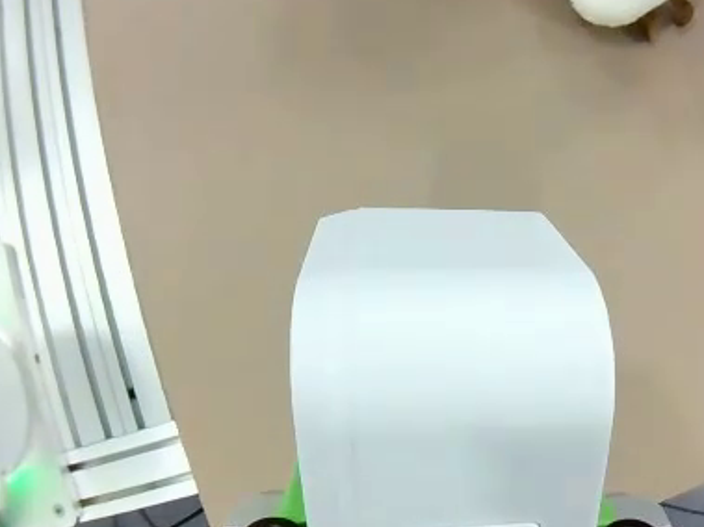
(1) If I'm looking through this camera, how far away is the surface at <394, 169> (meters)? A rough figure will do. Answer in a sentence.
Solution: Its depth is about 0.38m.
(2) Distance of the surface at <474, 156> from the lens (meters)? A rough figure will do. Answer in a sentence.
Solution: The depth is 0.37m.
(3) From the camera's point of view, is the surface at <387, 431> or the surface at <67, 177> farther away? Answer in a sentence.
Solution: The surface at <67, 177> is the farther one.
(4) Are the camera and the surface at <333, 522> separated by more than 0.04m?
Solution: Yes.
